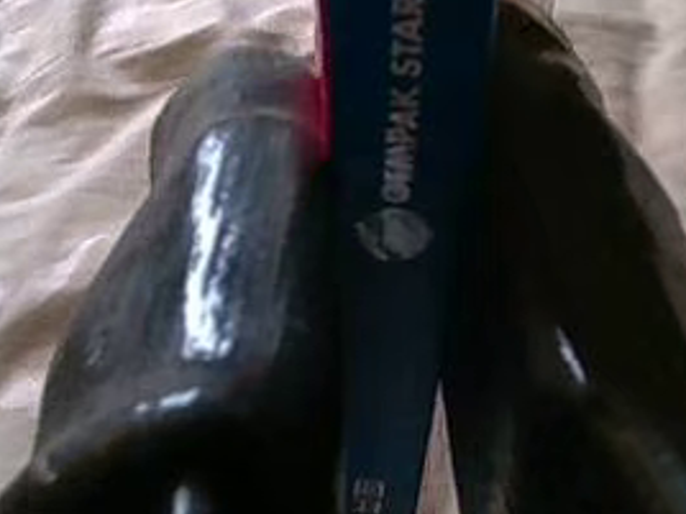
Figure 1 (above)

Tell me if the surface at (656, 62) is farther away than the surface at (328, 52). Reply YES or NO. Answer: YES
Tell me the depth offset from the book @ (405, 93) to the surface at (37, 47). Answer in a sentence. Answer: The extra depth of the surface at (37, 47) over the book @ (405, 93) is 15.9 inches.
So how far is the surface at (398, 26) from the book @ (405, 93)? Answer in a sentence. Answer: In the real scene, the surface at (398, 26) and the book @ (405, 93) are separated by 0.2 inches, point to point.
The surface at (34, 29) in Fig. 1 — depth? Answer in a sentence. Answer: Judging by eye, the surface at (34, 29) in Fig. 1 is 18.7 inches from the camera.
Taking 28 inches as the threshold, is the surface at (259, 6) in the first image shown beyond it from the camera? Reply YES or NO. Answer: NO
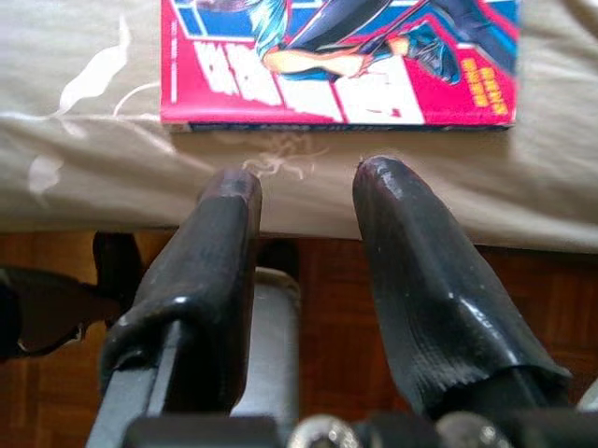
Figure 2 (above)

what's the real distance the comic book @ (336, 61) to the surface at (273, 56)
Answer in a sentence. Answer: The comic book @ (336, 61) and the surface at (273, 56) sit about 1.5 inches from each other.
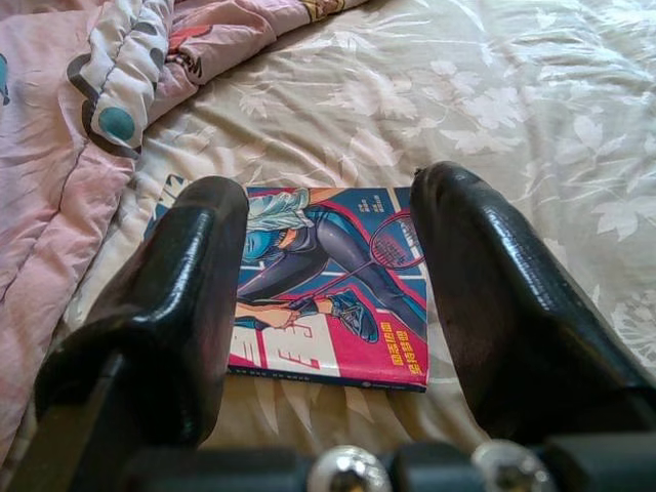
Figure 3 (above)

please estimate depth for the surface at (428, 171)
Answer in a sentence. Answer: The estimated depth of the surface at (428, 171) from the camera is 3.5 inches.
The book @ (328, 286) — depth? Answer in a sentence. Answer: From the lens, the book @ (328, 286) is about 11.0 inches away.
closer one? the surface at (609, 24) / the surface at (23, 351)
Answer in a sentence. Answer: Of the surface at (23, 351) and the surface at (609, 24), the one nearer the lens is the surface at (23, 351).
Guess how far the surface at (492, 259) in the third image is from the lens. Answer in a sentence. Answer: The distance between the lens and the surface at (492, 259) in the third image is 2.5 inches.
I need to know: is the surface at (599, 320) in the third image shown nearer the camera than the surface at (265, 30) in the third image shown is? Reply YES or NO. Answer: YES
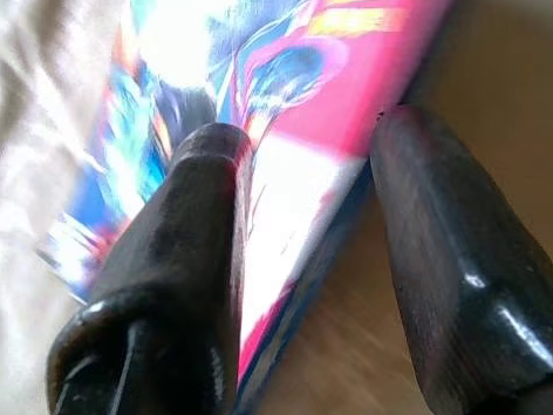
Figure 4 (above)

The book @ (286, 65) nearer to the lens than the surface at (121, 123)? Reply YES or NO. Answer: YES
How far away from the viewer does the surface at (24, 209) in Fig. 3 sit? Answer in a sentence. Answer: Looking through the camera, the surface at (24, 209) in Fig. 3 is about 11.8 inches away.
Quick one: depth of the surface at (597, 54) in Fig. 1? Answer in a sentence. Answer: The photo places the surface at (597, 54) in Fig. 1 at a depth of 16.3 inches.
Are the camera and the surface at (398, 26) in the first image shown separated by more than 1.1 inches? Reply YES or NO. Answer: YES
